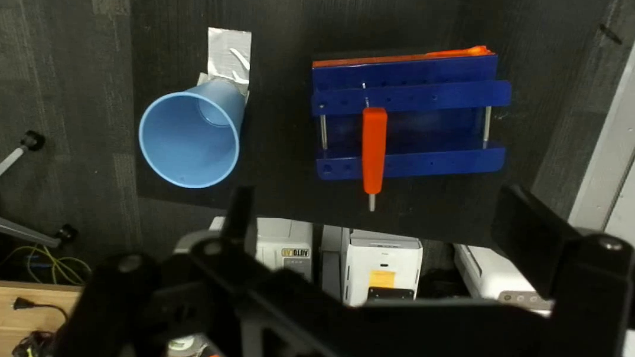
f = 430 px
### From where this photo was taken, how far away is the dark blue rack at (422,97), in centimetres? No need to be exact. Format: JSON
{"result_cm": 42}

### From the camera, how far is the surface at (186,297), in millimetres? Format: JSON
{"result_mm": 104}

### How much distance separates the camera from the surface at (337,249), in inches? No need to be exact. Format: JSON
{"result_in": 62}

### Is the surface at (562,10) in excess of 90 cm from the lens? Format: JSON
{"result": false}

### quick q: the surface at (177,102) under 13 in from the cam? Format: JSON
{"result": false}

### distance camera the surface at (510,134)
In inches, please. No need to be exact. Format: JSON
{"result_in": 21}

